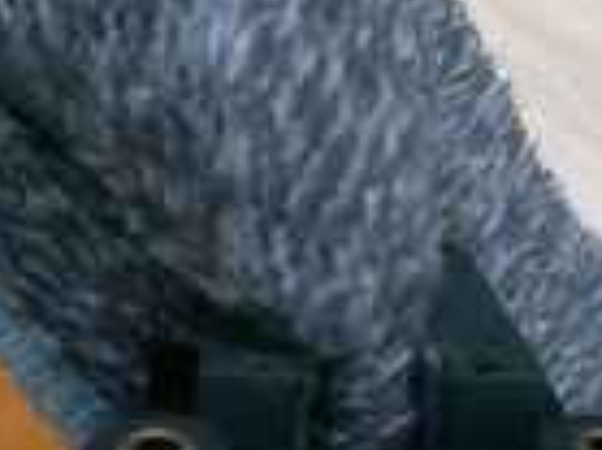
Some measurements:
<question>What distance is the grey cloth at pixel x=201, y=110 from the camera at? Reply in plain English.</question>
<answer>Its depth is about 7.6 centimeters.</answer>
<question>How long would a straight line from the grey cloth at pixel x=201, y=110 to pixel x=140, y=266 be? Reply in plain English.</question>
<answer>Estimated: 1.6 centimeters.</answer>
<question>checking depth order, pixel x=543, y=2 or pixel x=153, y=218 nearer the camera? Reply in plain English.</question>
<answer>Pretty sure it's pixel x=153, y=218.</answer>
<question>how far is it pixel x=534, y=19 to pixel x=357, y=413
Reply in plain English.</question>
<answer>Around 25.8 centimeters.</answer>
<question>In the actual world, pixel x=127, y=15 is how far from pixel x=153, y=218? Reply in plain English.</question>
<answer>The distance is about 1.7 centimeters.</answer>
<question>If I'm looking through this camera, how far away is pixel x=127, y=15? Reply in plain English.</question>
<answer>Close to 7.6 centimeters.</answer>
